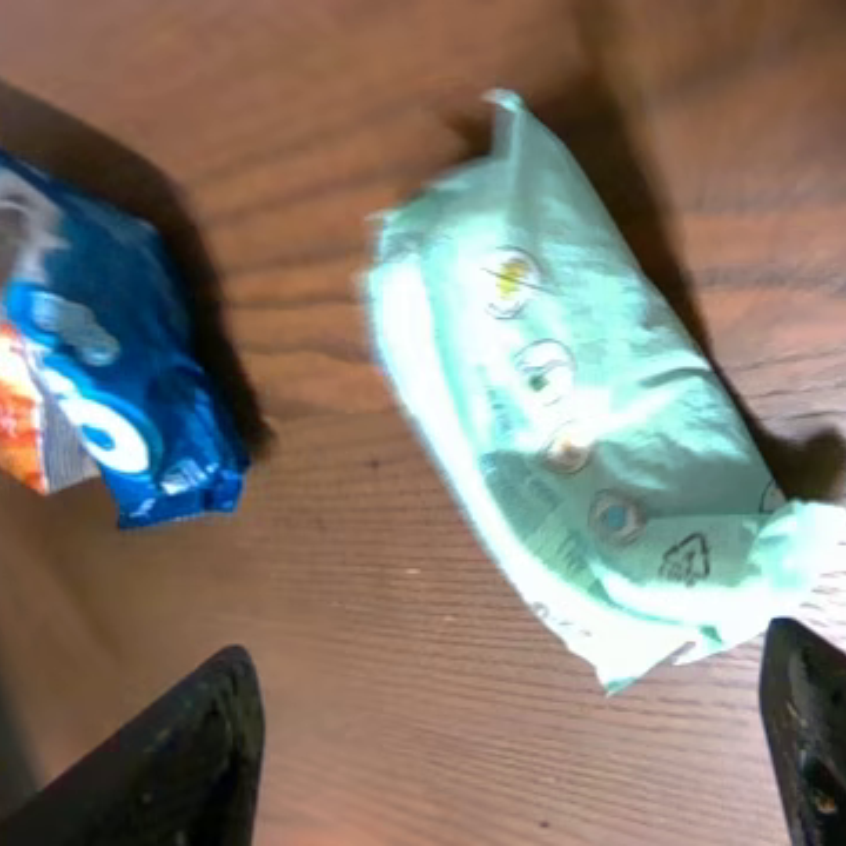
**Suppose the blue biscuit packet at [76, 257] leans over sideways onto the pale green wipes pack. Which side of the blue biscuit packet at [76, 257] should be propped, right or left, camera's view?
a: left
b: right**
b

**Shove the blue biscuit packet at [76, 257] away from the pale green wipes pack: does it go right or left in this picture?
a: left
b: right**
a

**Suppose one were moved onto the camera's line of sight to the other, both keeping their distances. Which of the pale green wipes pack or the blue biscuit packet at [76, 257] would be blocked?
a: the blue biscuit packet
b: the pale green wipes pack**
a

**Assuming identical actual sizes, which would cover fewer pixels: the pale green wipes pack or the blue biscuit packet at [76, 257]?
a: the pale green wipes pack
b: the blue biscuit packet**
b

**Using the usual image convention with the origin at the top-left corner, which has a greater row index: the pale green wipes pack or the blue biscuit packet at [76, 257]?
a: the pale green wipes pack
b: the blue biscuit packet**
a

